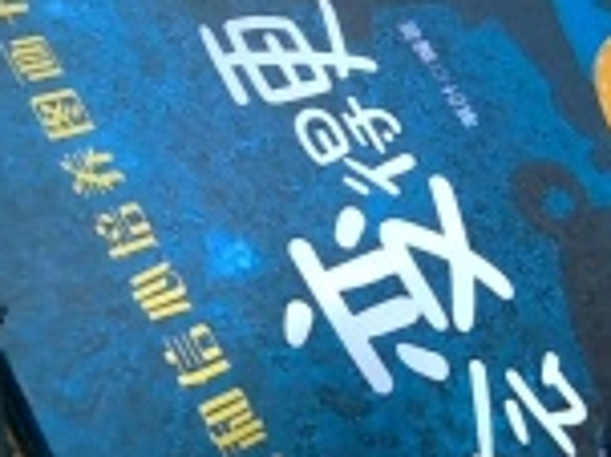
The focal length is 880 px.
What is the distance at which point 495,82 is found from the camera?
170 millimetres

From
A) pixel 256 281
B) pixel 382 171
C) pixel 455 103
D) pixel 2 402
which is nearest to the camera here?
pixel 2 402

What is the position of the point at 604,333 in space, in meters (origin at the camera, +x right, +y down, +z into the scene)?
(0.046, 0.017, 0.140)

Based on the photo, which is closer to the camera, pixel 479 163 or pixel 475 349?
pixel 475 349

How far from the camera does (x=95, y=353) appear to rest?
0.094 m

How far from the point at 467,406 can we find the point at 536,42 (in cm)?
9.3

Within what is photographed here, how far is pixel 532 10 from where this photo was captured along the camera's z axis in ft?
0.618

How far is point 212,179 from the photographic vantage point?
117 millimetres

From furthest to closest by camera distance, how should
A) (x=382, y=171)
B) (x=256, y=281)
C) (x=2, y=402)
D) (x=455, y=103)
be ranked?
(x=455, y=103) → (x=382, y=171) → (x=256, y=281) → (x=2, y=402)

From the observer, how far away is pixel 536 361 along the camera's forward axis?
0.128 m

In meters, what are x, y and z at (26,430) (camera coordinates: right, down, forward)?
(-0.030, 0.021, 0.089)

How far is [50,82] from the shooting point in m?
0.113

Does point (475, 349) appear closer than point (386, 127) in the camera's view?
Yes

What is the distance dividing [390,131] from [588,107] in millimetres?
56

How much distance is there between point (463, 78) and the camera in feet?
0.546

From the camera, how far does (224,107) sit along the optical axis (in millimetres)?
127

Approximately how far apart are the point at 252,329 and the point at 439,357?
0.091 feet

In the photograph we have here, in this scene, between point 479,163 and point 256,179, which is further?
point 479,163

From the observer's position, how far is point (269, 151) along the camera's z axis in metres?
0.126

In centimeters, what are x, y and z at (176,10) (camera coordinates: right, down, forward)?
(-2.0, -3.3, 13.5)
